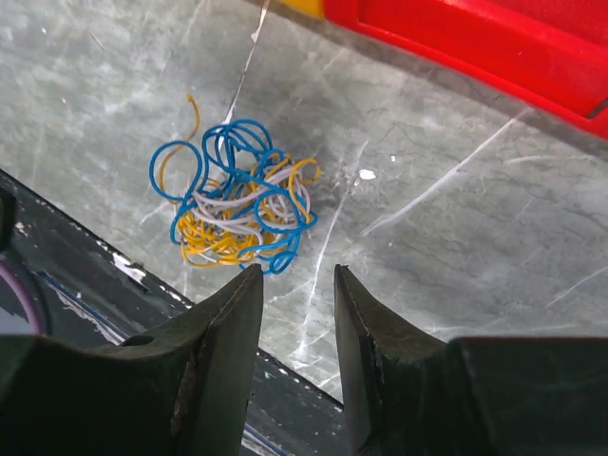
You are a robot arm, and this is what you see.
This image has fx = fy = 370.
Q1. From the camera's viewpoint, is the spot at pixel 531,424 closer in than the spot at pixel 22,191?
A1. Yes.

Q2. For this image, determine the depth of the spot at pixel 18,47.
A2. Around 25.5 cm.

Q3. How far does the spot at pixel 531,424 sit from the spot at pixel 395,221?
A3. Approximately 16.6 cm.

